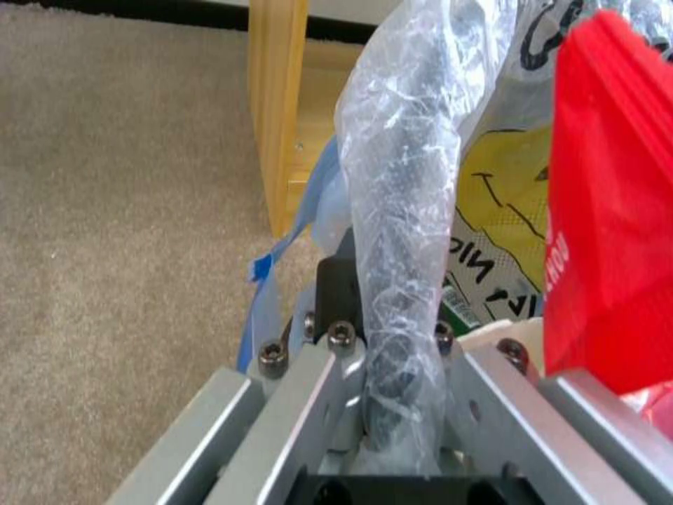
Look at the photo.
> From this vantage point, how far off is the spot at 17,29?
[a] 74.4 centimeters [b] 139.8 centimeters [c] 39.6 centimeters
[a] 74.4 centimeters
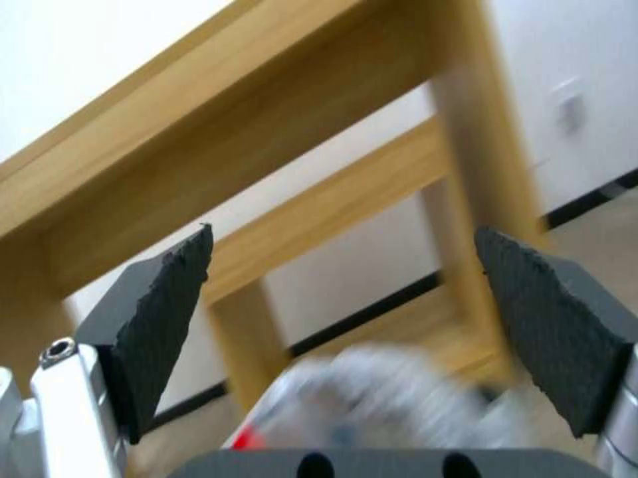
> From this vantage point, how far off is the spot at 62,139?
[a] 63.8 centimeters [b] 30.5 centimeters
[a] 63.8 centimeters
